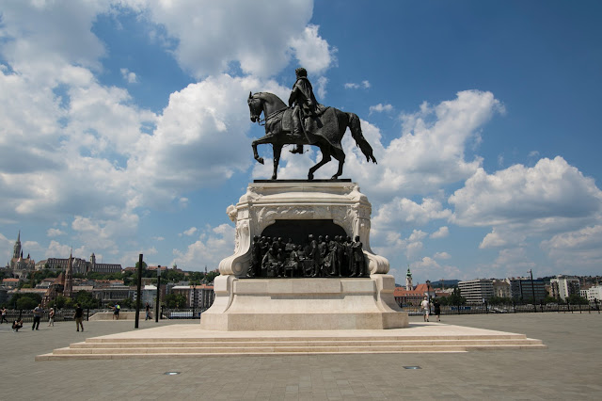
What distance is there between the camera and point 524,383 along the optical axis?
7.28 metres

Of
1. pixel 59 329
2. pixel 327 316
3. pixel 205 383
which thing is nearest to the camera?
pixel 205 383

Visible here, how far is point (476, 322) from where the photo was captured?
1017 inches

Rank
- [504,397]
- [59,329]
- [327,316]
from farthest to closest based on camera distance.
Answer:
[59,329] → [327,316] → [504,397]

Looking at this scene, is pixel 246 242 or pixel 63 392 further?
pixel 246 242

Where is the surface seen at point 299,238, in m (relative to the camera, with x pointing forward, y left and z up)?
(16.66, 0.05, -1.42)

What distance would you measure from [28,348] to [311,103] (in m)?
13.1

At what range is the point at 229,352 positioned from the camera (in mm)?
10945

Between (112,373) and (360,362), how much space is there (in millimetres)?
5044

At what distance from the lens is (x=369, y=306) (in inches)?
580

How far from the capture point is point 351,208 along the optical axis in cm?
1655

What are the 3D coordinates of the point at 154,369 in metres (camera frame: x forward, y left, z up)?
(9.12, 2.99, -3.46)

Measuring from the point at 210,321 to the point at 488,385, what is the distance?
9.71m

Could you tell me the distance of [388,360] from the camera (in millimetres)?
9891

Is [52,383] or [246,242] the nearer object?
[52,383]

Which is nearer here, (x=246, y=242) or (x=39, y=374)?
(x=39, y=374)

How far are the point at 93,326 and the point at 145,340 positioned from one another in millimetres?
17631

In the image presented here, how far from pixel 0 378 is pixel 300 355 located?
618 cm

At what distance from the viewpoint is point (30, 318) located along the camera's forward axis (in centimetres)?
3650

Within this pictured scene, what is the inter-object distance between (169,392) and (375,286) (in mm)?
9311

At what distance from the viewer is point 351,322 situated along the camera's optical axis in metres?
14.1

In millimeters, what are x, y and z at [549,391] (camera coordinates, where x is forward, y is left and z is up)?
(6734, -3758, -2877)

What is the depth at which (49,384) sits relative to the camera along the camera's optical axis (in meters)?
7.84
